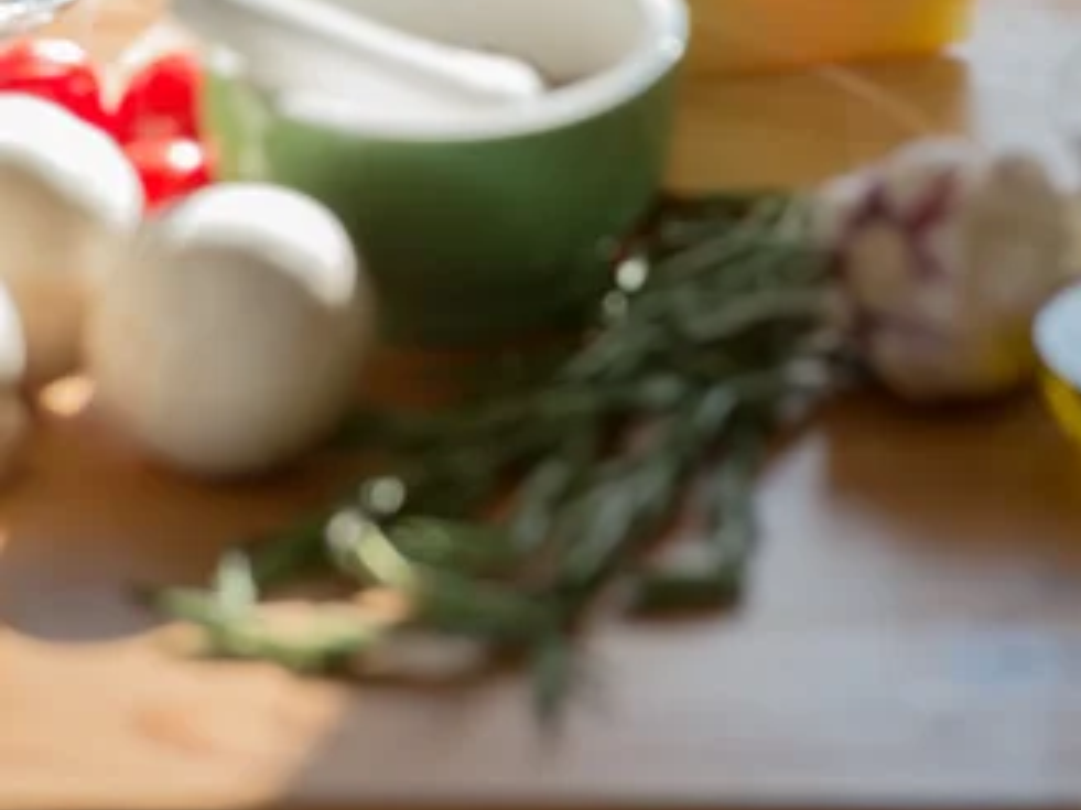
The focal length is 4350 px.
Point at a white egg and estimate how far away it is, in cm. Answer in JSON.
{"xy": [233, 332], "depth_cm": 82.0}
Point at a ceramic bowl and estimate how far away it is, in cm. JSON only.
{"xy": [504, 166], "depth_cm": 85.2}
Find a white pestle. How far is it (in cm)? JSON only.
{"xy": [342, 47], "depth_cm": 86.8}
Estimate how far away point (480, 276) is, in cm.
86.7
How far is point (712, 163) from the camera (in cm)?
93.9
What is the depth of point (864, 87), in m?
0.981
